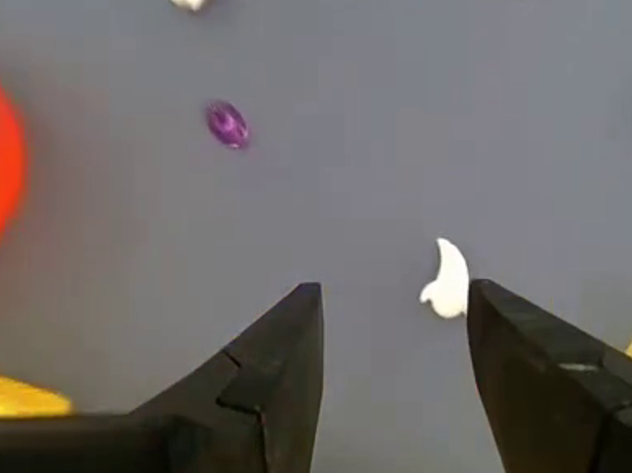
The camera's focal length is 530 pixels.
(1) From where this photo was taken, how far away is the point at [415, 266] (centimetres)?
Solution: 22.6 cm.
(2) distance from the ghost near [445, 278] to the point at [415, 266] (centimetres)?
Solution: 1.5 cm.
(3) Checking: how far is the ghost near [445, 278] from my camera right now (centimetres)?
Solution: 21.7 cm.
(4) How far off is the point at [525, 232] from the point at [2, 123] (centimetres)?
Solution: 21.9 cm.
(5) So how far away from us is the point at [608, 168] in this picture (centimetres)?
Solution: 22.4 cm.
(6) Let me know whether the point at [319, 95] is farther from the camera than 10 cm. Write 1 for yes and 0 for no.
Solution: 1
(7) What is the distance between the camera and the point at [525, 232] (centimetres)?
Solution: 22.5 cm.
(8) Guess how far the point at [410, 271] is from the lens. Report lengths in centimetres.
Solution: 22.6 cm.
